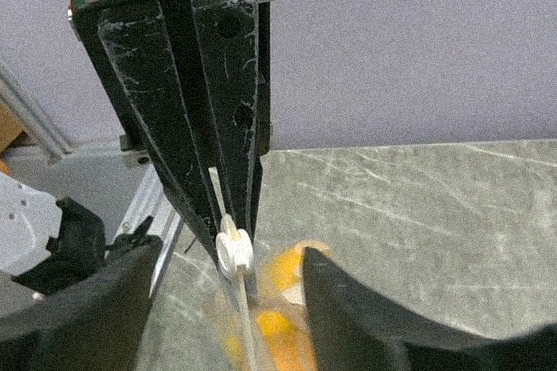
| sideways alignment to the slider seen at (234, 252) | Right 3 mm |
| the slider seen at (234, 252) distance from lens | 152 mm |
